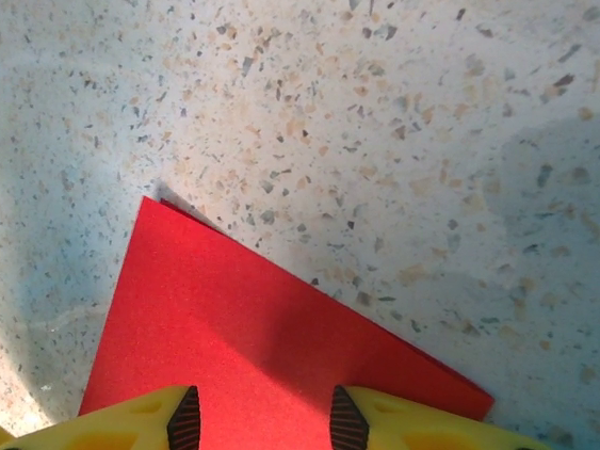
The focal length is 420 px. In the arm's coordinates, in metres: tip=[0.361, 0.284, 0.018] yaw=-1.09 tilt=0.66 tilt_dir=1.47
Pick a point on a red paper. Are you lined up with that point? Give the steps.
Red paper: at (208, 316)
Where the gripper would land if lowered straight down: (284, 393)
Gap right in the picture ≈ -0.023 m
Gap up in the picture ≈ 0.016 m
Picture right, in the arm's axes = (cos(yaw), sin(yaw)) = (cos(-1.09), sin(-1.09)) = (0.462, -0.887)
Picture up, in the arm's axes = (-sin(yaw), cos(yaw)) = (0.887, 0.462)
Move = gap right · picture right + gap up · picture up = -0.023 · (0.462, -0.887) + 0.016 · (0.887, 0.462) = (0.004, 0.028) m
New position = tip + move = (0.361, 0.284) + (0.004, 0.028) = (0.365, 0.312) m
Length of the move = √(0.004² + 0.028²) = 0.028 m
Lined up (within 0.02 m)? 0.028 ≥ 0.02, so no
